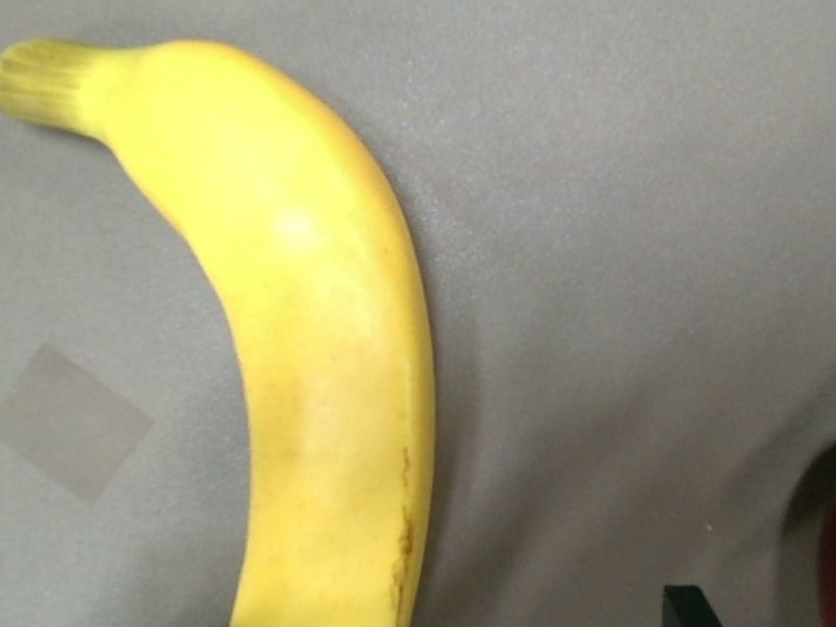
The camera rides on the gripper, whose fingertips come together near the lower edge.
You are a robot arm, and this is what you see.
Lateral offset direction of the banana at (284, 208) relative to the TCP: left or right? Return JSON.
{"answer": "left"}
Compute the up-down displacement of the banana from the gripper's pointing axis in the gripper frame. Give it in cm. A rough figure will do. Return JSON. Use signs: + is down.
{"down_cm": -9}
